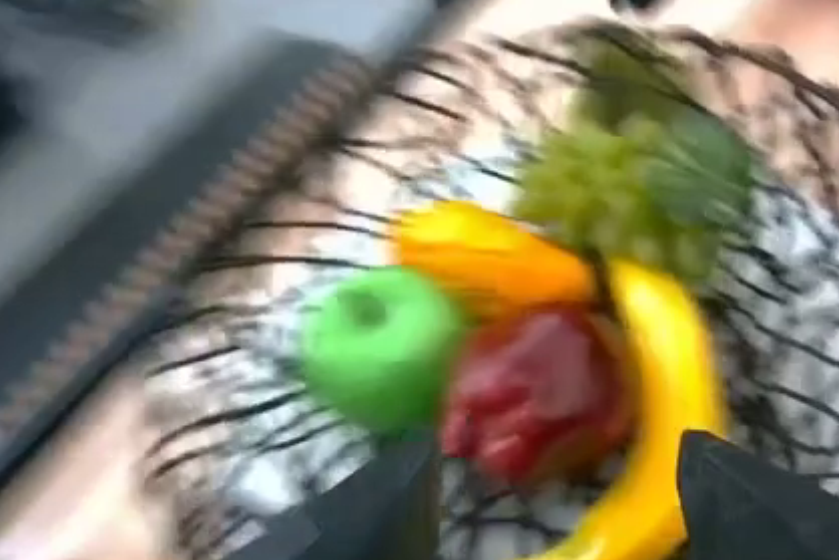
**Question:** In a left-right mirrored copy of this photo, which side shows the yellow banana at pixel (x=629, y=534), right or left?
**Answer:** left

**Question:** If the yellow banana rolls and bumps the green apple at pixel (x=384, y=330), does the green apple get pushed right or left as the camera sees it?
**Answer:** left

